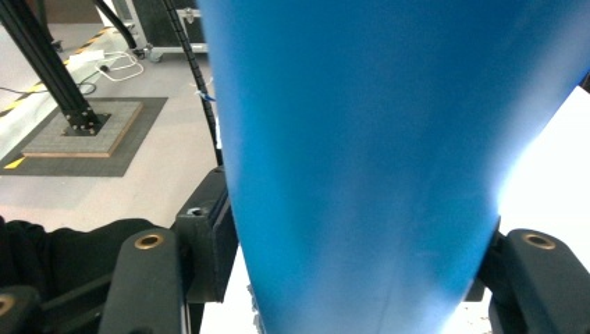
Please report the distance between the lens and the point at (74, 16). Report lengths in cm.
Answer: 275.4
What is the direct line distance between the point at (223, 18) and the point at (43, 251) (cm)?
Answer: 45.4
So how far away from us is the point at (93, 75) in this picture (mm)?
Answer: 1949
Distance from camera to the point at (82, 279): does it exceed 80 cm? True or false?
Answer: False.
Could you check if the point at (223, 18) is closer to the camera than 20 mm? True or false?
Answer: False.
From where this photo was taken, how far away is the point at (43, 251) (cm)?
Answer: 36.3
